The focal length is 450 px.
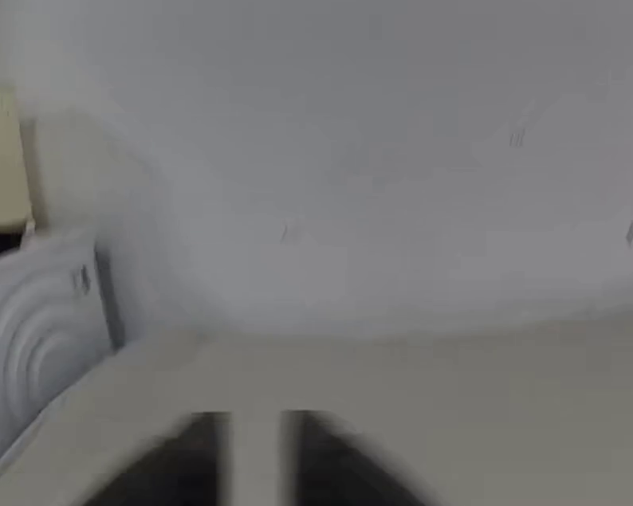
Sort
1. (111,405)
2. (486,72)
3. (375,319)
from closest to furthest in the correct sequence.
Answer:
(111,405) → (486,72) → (375,319)

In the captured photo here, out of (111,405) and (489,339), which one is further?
(489,339)

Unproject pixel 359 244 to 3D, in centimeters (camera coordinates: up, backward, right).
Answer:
(2.4, -125.3, 11.9)

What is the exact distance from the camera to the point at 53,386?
106.2 centimetres

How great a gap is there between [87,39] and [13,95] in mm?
315

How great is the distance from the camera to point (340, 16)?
1.129 meters

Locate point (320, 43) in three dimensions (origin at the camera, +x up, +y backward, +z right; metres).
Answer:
(0.572, -1.155, 0.023)

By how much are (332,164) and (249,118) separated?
269 millimetres

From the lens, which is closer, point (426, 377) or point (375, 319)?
point (426, 377)

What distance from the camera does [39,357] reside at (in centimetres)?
102.2

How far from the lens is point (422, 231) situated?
3.993 ft

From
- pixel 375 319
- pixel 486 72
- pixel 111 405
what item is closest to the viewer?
pixel 111 405

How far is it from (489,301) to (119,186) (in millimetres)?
1176

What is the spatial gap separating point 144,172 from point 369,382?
2.989 ft

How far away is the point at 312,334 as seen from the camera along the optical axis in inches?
52.31

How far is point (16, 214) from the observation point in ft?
4.040

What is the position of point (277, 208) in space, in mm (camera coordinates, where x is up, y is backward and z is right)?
(126, -1273, -109)

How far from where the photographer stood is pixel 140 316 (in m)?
1.427

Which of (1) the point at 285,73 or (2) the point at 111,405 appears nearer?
(2) the point at 111,405

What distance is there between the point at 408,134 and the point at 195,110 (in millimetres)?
616

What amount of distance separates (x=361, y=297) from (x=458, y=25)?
0.800 meters

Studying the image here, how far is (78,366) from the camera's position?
1186 mm

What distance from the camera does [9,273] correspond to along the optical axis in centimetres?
93.8
